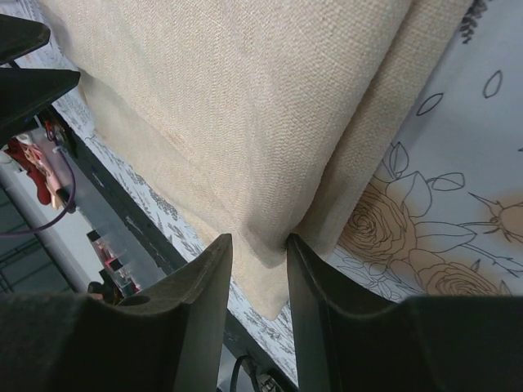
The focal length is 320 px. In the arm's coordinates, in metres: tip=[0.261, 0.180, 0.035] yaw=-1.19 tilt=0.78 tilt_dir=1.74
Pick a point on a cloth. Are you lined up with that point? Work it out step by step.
Cloth: at (227, 100)
Going straight down, the gripper lands at: (258, 240)
Gap right in the image: about -0.035 m
Gap up in the image: about 0.053 m
Image right, in the arm's axes = (cos(yaw), sin(yaw)) = (cos(-1.19), sin(-1.19)) = (0.372, -0.928)
Image up, in the arm's axes = (-sin(yaw), cos(yaw)) = (0.928, 0.372)
Move = gap right * image right + gap up * image up = -0.035 * (0.372, -0.928) + 0.053 * (0.928, 0.372) = (0.036, 0.052) m
New position = tip + move = (0.261, 0.180) + (0.036, 0.052) = (0.297, 0.232) m
Distance to move = sqrt(0.036^2 + 0.052^2) = 0.063 m
Lined up (within 0.02 m)? 0.063 >= 0.02, so no
